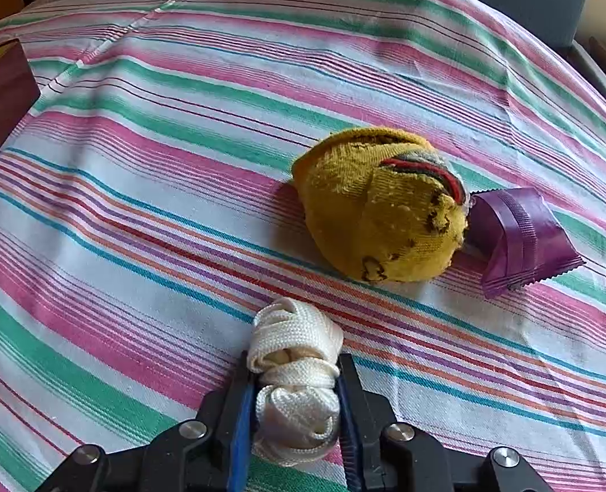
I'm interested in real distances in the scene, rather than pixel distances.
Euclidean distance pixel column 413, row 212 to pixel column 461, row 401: 3.0 in.
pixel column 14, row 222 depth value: 5.3 in.
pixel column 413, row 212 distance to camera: 4.3 in.
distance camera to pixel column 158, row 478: 2.2 in.
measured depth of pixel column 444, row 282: 5.8 in.
